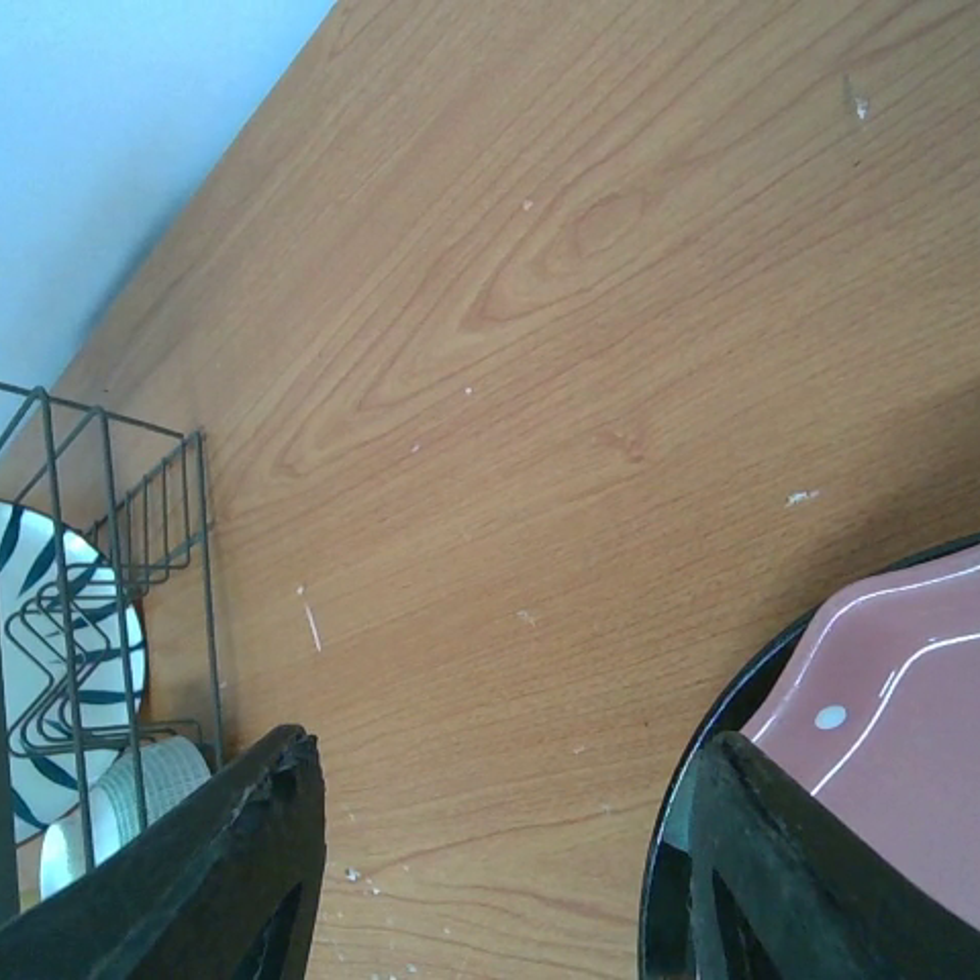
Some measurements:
After turning this image 90 degrees to the left, is the pink plate at [956, 705] in the top or bottom half?
top

Would rotating the camera to the left push the black plate at [666, 893] further from the centre of view?
yes

